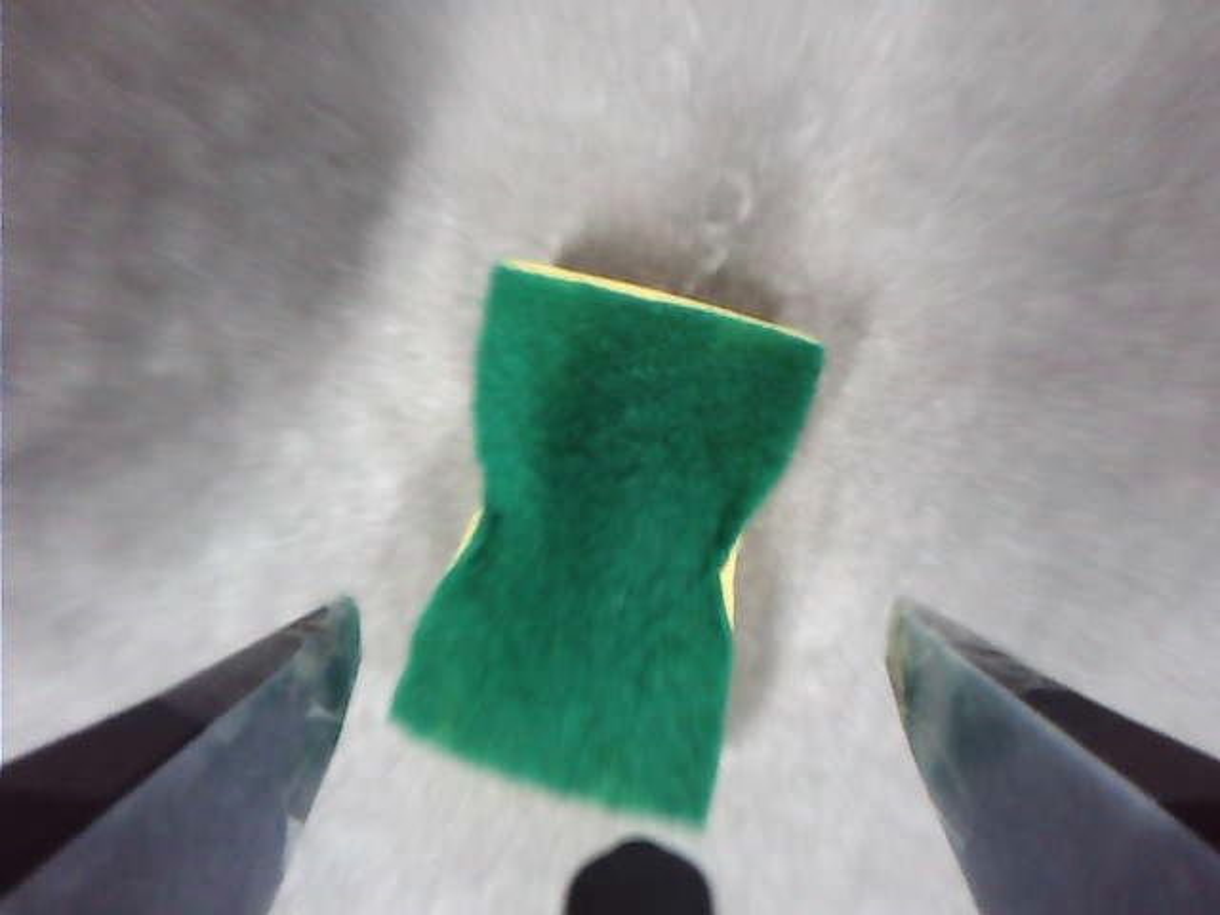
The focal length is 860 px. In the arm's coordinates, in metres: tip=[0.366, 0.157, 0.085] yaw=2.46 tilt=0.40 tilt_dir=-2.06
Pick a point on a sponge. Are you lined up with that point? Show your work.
Sponge: at (641, 410)
Spot straight below the gripper: (637, 592)
Offset right in the image ≈ 0.001 m
Offset up in the image ≈ 0.034 m
Image right, in the arm's axes = (cos(yaw), sin(yaw)) = (cos(2.46), sin(2.46)) = (-0.777, 0.630)
Image up, in the arm's axes = (-sin(yaw), cos(yaw)) = (-0.630, -0.777)
Move = offset right * image right + offset up * image up = 0.001 * (-0.777, 0.630) + 0.034 * (-0.630, -0.777) = (-0.022, -0.026) m
Target = tip + move = (0.366, 0.157) + (-0.022, -0.026) = (0.344, 0.131) m
Distance to move = sqrt((-0.022)^2 + (-0.026)^2) = 0.034 m
Lined up (within 0.02 m)? 0.034 >= 0.02, so no
